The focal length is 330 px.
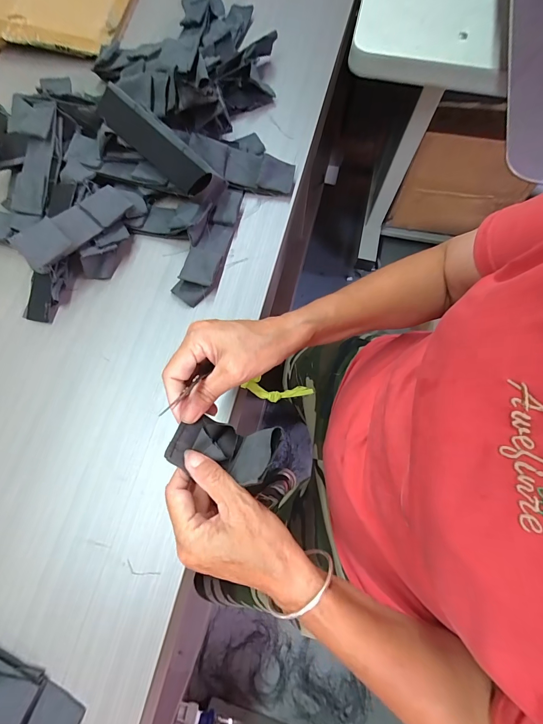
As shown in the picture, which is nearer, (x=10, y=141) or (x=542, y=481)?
(x=542, y=481)

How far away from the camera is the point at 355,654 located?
0.765ft

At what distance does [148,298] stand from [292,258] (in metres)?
0.757

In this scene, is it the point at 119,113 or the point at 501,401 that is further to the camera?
the point at 119,113

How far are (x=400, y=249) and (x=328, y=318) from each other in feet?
3.470

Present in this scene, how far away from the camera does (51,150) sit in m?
0.419

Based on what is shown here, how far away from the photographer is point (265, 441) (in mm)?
246

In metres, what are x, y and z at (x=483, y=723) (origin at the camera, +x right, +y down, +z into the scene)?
(0.145, 0.247, 0.240)

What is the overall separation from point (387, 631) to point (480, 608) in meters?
0.083

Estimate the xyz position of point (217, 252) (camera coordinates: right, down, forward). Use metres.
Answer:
(-0.073, -0.147, 0.430)

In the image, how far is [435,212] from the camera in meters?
1.070

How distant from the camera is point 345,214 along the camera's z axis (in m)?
1.283

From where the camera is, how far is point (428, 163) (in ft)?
3.019

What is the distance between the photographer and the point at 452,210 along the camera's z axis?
3.466 ft

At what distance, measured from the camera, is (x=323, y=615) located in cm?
22.9

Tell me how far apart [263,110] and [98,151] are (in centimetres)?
26.3

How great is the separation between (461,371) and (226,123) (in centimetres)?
49.8

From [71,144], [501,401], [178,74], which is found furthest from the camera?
[71,144]

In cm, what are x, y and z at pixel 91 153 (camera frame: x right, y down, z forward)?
(-25.2, -29.0, 43.4)

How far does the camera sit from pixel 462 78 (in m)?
0.530

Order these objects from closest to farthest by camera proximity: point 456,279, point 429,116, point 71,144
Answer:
1. point 456,279
2. point 71,144
3. point 429,116

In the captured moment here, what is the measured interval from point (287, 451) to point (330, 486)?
751mm
